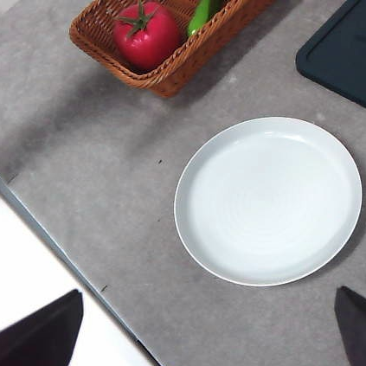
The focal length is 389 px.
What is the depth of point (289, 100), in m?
0.447
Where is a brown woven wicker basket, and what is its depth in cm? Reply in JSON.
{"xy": [177, 71], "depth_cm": 46.8}
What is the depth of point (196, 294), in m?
0.382
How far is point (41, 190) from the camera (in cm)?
50.0
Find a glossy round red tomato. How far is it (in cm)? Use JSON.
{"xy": [146, 35], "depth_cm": 47.7}
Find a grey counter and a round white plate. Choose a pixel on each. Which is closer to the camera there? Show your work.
Grey counter: pixel (82, 147), depth ≈ 51.1 cm
Round white plate: pixel (269, 202), depth ≈ 39.7 cm
Comparison: 39.7 < 51.1
Closer to the camera: round white plate
